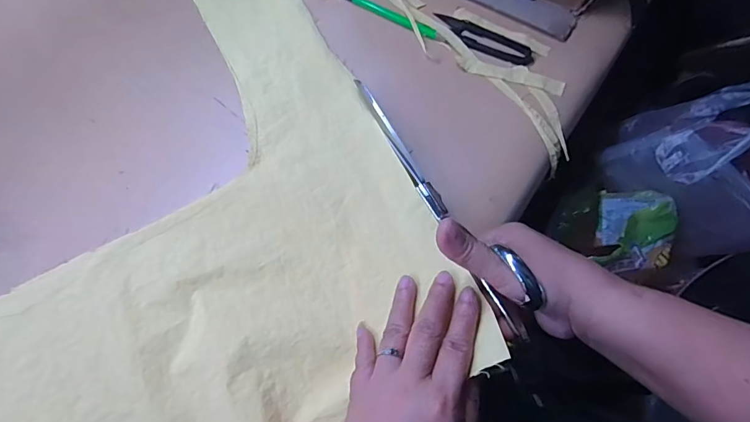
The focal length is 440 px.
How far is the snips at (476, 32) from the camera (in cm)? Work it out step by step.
Opposite edges: (436, 17), (534, 59)
Actual span ≈ 9.7 cm
Span in pixels = √((534 − 436)² + (59 − 17)²) = 107 px
Distance from the camera = focal length × actual span ÷ span in pixels = 440 × 9.7 ÷ 107 = 39.9 cm
